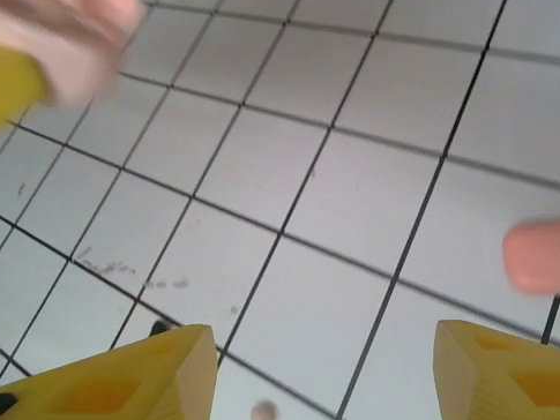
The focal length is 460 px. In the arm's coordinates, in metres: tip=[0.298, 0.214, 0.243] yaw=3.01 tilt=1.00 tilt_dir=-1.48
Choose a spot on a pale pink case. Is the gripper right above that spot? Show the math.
Pale pink case: at (58, 6)
Where the gripper would land: (443, 396)
Gap right in the picture ~ -0.082 m
Gap up in the picture ~ 0.107 m
Picture right, in the arm's axes = (cos(yaw), sin(yaw)) = (cos(3.01), sin(3.01)) = (-0.991, 0.131)
Picture up, in the arm's axes = (-sin(yaw), cos(yaw)) = (-0.131, -0.991)
Move = gap right * picture right + gap up * picture up = -0.082 * (-0.991, 0.131) + 0.107 * (-0.131, -0.991) = (0.067, -0.117) m
Target = tip + move = (0.298, 0.214) + (0.067, -0.117) = (0.365, 0.097) m
Length of the move = sqrt(0.067**2 + (-0.117)**2) = 0.135 m
Lined up (within 0.02 m)? 0.135 >= 0.02, so no
